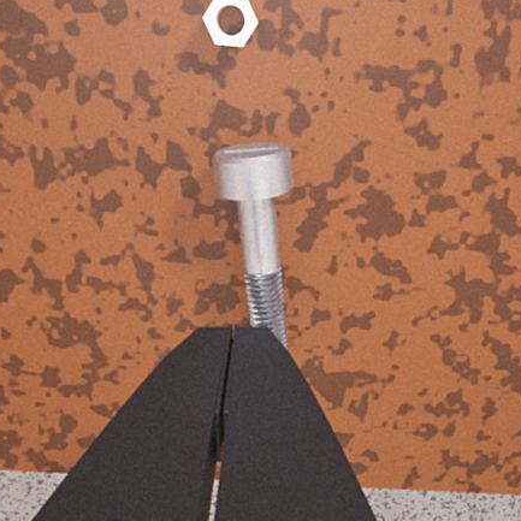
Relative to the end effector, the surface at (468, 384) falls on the right.
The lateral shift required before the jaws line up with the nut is 0.6cm to the left.
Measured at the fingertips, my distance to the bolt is 4.0cm.
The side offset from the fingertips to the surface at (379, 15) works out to 4.0cm to the right.
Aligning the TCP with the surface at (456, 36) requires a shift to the right.
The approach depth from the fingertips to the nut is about 4.0cm.
